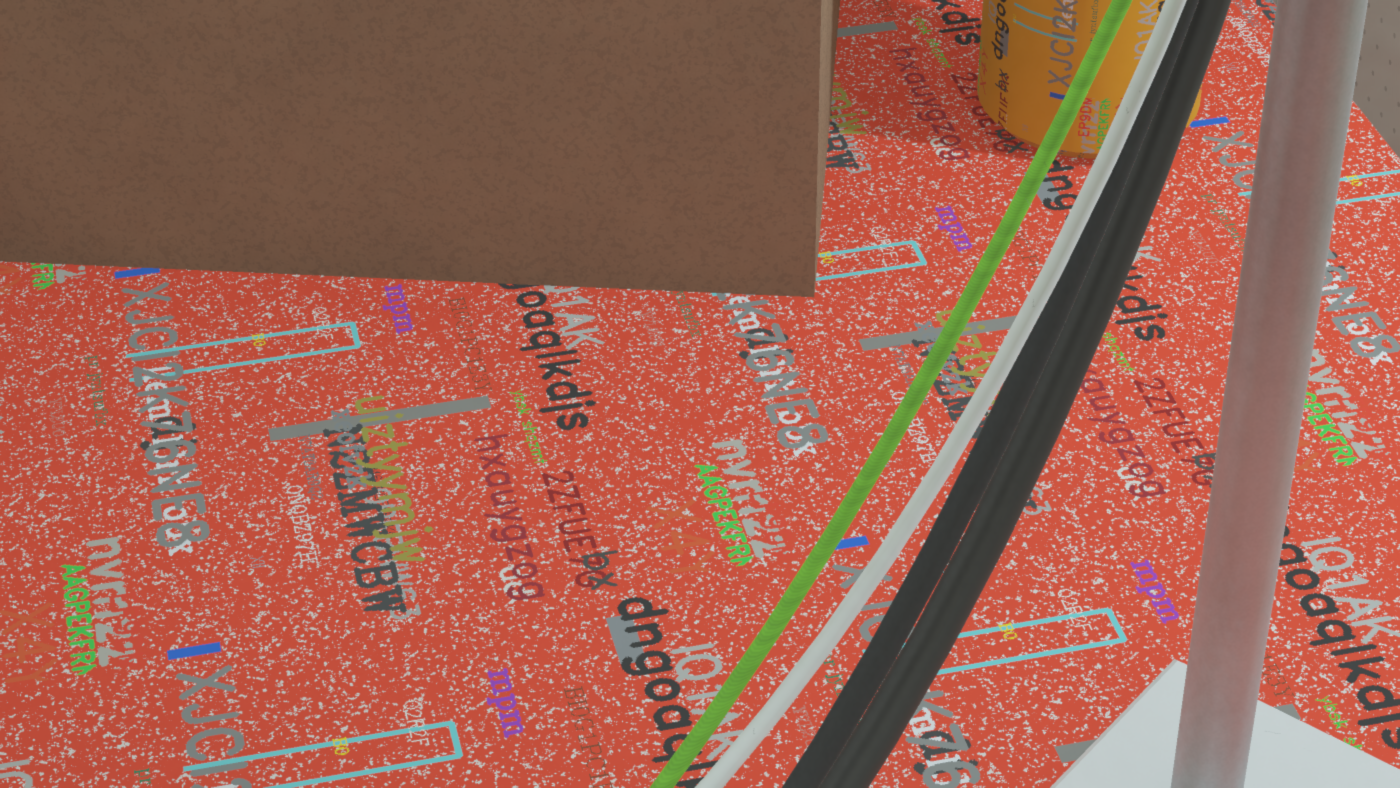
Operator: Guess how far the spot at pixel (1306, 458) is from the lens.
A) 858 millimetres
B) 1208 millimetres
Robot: A)
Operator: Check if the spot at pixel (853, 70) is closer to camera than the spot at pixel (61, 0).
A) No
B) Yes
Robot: A)
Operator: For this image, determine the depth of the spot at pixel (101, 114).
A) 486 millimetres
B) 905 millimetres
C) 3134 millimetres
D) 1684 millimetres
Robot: B)
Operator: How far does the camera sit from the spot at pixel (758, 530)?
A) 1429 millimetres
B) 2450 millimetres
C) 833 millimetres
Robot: C)
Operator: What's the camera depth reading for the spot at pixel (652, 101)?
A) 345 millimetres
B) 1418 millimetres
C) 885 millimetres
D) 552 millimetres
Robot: C)
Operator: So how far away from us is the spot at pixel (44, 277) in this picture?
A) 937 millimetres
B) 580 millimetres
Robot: A)
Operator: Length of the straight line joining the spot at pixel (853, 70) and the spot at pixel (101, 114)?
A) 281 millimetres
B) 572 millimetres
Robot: A)
